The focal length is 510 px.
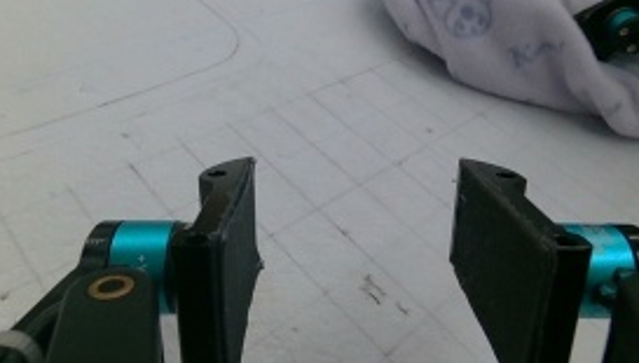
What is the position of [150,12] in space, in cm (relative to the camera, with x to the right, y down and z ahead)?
(-7.7, -7.7, 22.8)

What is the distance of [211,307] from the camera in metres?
0.071

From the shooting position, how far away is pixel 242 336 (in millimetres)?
84

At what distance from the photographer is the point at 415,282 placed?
151 mm

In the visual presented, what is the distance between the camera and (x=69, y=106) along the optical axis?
6.85 inches

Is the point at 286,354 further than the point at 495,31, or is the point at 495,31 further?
the point at 495,31

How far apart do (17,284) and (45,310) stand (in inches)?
2.75

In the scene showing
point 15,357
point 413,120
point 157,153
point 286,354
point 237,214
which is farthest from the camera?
point 413,120

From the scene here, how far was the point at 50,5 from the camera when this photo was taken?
21.6 cm

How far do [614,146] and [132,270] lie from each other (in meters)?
0.221

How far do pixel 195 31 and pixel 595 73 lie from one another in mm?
176

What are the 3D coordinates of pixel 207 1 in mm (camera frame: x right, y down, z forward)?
(-55, -88, 246)

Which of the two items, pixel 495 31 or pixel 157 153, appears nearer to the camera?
pixel 157 153

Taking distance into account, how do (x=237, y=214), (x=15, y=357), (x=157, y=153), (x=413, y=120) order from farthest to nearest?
(x=413, y=120) > (x=157, y=153) > (x=237, y=214) > (x=15, y=357)

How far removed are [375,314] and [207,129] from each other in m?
0.087

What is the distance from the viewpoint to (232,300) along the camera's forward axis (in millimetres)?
77

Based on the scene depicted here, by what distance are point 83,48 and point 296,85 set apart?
86 mm

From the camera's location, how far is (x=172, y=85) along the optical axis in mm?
194

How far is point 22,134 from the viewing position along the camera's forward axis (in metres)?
0.161

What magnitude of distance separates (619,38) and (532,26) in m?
0.041

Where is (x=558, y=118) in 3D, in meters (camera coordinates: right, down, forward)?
(0.108, -0.029, 0.233)

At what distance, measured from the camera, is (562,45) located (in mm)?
221

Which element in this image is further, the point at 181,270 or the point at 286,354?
the point at 286,354
